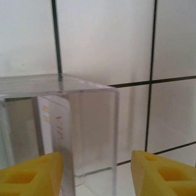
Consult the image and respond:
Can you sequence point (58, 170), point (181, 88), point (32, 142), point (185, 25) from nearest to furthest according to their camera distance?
point (58, 170), point (32, 142), point (185, 25), point (181, 88)

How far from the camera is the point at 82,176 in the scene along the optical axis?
0.184 metres

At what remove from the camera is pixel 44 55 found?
0.451ft

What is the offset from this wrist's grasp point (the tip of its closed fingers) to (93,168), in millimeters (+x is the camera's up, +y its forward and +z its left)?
(-46, 94, 5)

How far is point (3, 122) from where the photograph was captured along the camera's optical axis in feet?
0.449

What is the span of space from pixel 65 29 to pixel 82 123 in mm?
90

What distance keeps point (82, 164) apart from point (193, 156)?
181 mm

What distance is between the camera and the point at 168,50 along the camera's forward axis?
0.183m

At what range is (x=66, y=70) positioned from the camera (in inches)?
5.81

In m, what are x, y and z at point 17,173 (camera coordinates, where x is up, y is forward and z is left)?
(-0.033, 0.069, 0.035)

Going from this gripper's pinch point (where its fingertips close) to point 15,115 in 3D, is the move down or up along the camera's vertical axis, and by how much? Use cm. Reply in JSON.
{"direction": "up", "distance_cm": 2.0}

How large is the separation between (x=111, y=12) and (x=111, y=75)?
58mm

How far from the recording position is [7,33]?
12.4 cm

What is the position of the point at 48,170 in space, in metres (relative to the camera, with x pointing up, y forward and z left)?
(-0.031, 0.068, 0.021)

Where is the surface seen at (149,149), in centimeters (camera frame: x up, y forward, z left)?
(-6.8, 21.3, -6.7)

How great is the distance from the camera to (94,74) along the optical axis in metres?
0.158

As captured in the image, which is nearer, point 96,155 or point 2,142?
point 2,142

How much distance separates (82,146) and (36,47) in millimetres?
108

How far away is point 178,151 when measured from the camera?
236mm

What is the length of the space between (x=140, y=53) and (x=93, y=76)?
2.21 inches

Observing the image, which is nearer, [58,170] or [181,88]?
[58,170]

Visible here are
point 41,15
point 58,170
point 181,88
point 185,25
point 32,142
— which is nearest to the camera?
point 58,170

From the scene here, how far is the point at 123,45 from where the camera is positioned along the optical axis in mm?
161

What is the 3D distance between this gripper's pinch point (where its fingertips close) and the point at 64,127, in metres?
0.026

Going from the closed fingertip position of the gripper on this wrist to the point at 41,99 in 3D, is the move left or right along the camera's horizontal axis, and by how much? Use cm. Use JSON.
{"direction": "left", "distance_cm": 3.8}

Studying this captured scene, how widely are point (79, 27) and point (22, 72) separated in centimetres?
6.3

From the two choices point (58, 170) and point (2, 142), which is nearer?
point (58, 170)
